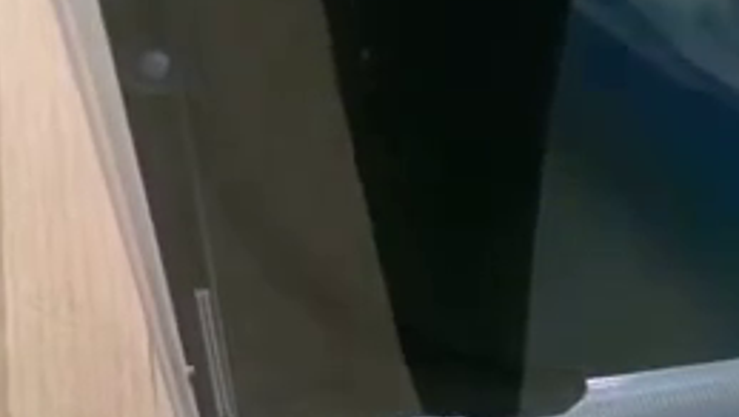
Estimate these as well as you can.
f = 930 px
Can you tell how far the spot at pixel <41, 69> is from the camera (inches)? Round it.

The scene depth at the spot at pixel <41, 69> is 4 inches.

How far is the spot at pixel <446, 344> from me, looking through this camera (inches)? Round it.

The depth of the spot at pixel <446, 344> is 4 inches.

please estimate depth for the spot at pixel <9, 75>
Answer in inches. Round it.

The spot at pixel <9, 75> appears at a camera distance of 4 inches.

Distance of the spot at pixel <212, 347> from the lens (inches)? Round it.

The spot at pixel <212, 347> lies at roughly 3 inches from the camera.

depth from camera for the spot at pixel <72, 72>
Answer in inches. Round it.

The spot at pixel <72, 72> appears at a camera distance of 4 inches.

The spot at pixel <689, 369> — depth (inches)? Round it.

The range from the camera to the spot at pixel <689, 369> is 4 inches.

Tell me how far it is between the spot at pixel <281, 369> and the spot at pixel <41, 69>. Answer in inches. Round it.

A string stretched from the spot at pixel <281, 369> to the spot at pixel <41, 69> would measure 2 inches.

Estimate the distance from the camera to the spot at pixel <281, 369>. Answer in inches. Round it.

The distance from the camera to the spot at pixel <281, 369> comes out to 4 inches.

